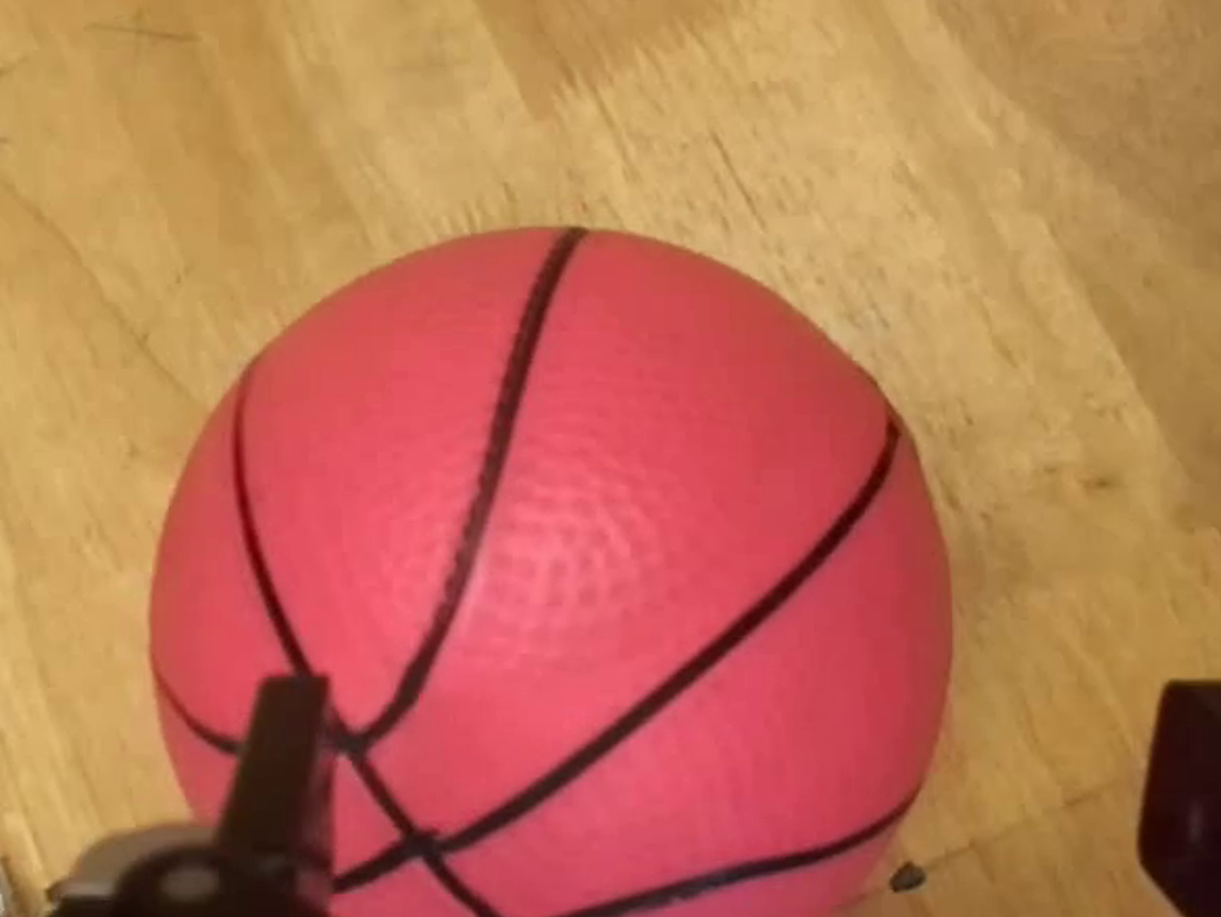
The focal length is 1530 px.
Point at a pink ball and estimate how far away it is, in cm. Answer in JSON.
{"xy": [580, 592], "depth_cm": 19.3}
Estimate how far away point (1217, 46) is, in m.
0.285
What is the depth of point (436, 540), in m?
0.194
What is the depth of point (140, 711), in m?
0.304
